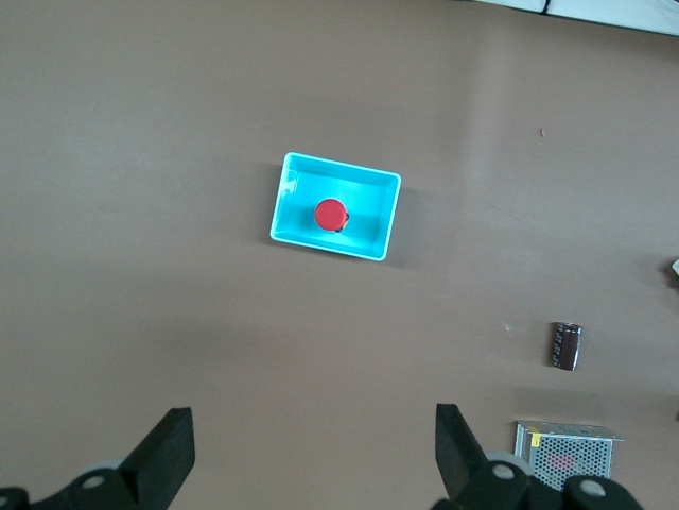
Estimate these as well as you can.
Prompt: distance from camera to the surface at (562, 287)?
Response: About 22.6 in.

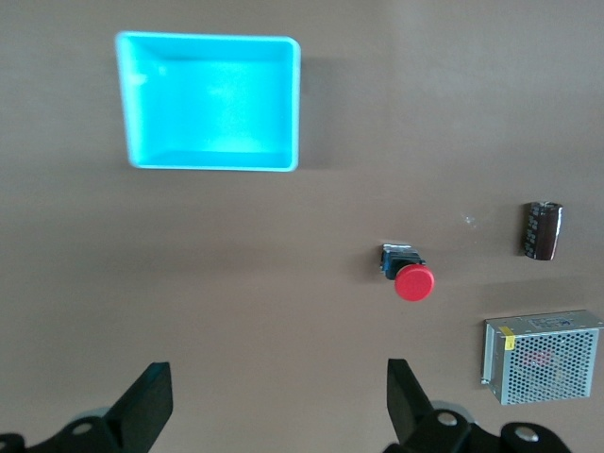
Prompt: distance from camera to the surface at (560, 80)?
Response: About 14.7 in.

